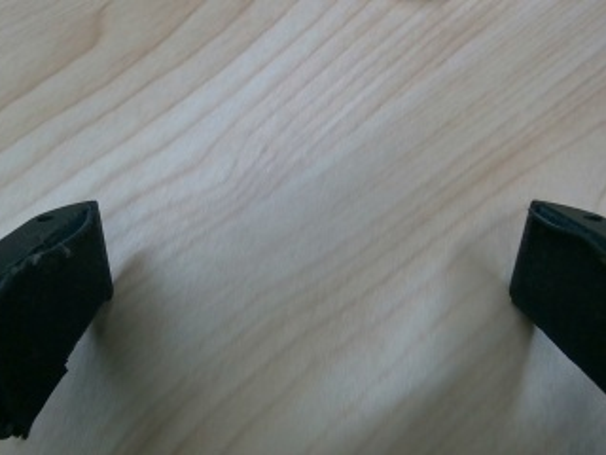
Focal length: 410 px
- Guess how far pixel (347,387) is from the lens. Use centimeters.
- 8.7 cm
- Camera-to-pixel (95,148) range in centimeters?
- 10.6 cm
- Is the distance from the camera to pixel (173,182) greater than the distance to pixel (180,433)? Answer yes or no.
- Yes
